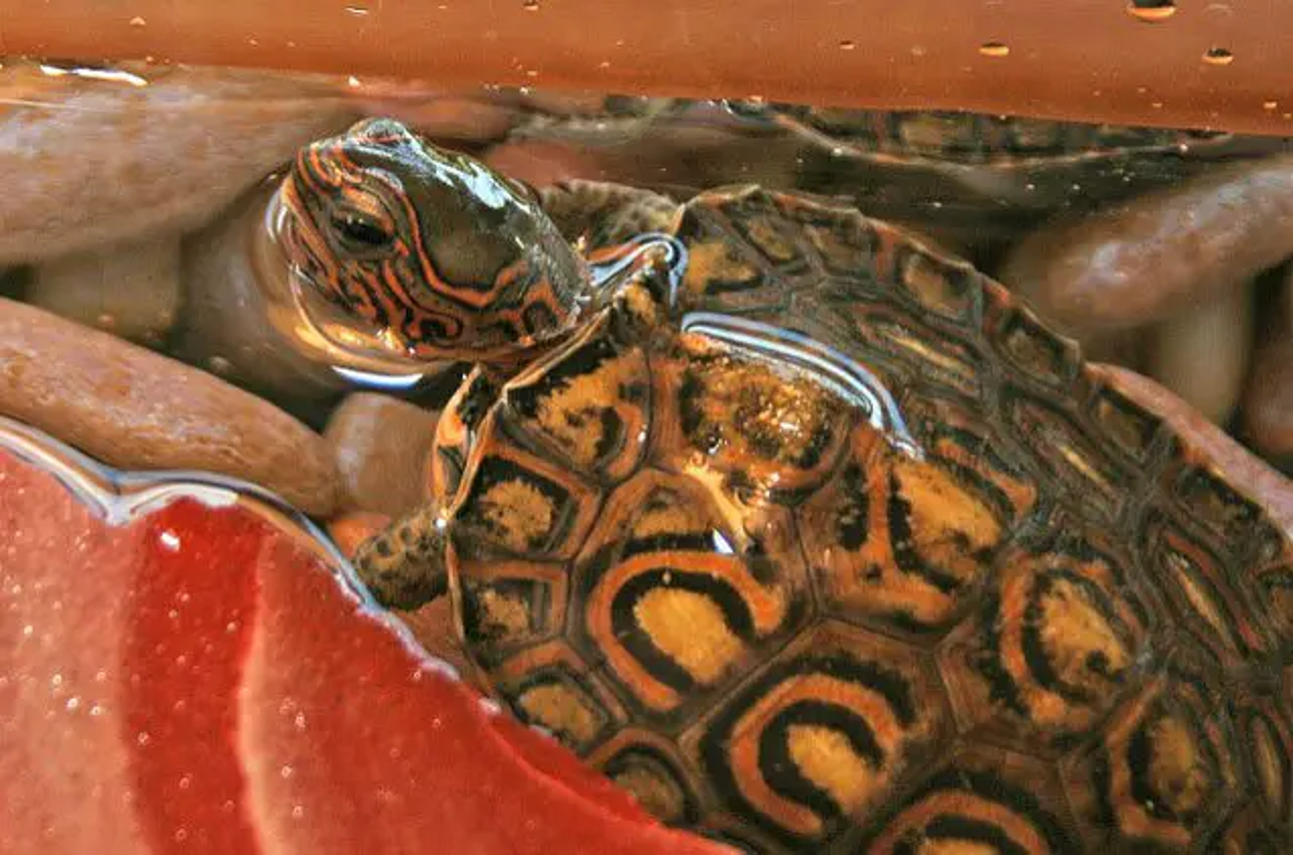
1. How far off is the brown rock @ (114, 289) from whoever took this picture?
24.6 cm
